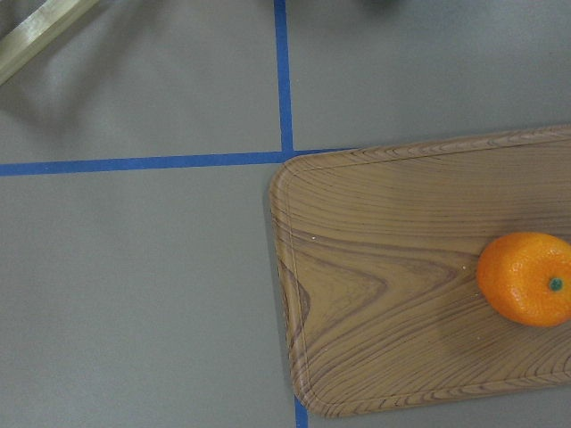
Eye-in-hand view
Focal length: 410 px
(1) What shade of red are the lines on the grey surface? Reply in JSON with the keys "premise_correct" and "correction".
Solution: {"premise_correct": false, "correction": "The lines on the grey surface are blue, not red."}
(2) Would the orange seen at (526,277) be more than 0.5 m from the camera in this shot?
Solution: no
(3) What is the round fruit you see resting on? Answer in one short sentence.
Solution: The fruit is resting on the wood-grain tray.
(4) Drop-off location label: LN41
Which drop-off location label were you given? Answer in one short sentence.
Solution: The drop-off location label is LN41.
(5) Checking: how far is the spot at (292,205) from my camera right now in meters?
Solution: 0.343
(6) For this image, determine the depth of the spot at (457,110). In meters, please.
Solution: 0.362
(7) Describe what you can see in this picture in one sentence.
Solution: An orange citrus fruit sits on a wood-grain tray on a grey surface marked with blue lines, with part of a pale object at the top left corner.
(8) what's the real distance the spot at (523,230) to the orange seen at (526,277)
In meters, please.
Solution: 0.063
